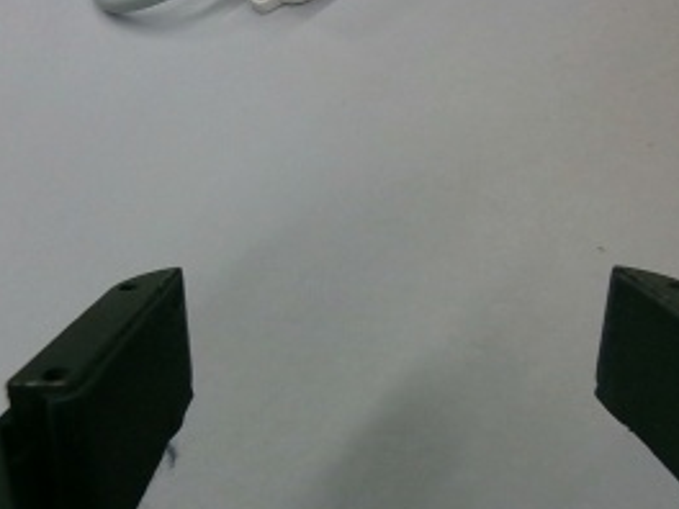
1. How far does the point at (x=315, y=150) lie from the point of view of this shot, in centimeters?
Depth: 19.9 cm.
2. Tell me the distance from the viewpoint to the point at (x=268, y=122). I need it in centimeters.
21.0 cm, roughly.
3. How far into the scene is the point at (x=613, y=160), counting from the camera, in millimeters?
About 174 mm.
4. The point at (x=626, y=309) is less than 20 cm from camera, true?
Yes.
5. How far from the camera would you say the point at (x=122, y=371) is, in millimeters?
I'd estimate 74 mm.
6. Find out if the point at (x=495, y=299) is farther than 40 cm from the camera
No.
